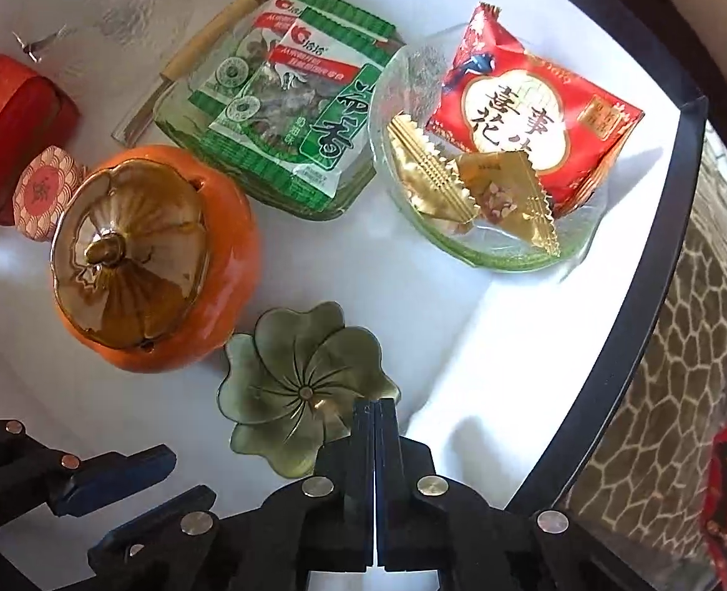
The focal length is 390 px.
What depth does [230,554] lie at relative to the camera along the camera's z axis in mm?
60

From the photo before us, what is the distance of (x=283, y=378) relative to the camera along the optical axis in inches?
6.82

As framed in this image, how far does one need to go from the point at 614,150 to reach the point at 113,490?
0.689 feet

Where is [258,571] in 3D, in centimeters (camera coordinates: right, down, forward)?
(-1.8, 4.7, 5.2)

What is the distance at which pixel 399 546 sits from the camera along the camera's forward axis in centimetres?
6.4

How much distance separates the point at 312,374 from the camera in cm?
17.5

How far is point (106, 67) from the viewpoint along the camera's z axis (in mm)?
162

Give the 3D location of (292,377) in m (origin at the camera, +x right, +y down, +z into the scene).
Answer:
(-0.033, 0.038, 0.174)

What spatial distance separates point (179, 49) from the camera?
16.5cm

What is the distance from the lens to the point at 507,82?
0.108 metres

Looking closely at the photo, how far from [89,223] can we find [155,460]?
9.5 centimetres

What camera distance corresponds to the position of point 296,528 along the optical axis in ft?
0.208

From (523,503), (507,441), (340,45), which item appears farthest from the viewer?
(340,45)

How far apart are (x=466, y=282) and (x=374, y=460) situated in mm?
117

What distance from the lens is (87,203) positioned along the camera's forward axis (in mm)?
107

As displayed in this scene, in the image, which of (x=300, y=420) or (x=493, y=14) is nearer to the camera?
(x=493, y=14)

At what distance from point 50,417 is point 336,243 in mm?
191

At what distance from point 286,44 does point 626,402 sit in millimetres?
286

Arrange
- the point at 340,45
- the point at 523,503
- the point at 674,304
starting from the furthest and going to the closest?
the point at 674,304 > the point at 340,45 > the point at 523,503

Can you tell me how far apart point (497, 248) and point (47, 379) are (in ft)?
0.759

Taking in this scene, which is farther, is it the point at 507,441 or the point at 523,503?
the point at 507,441

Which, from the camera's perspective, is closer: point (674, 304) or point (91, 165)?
point (91, 165)

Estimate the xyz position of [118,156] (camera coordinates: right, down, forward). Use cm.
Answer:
(-9.1, -5.3, 11.7)
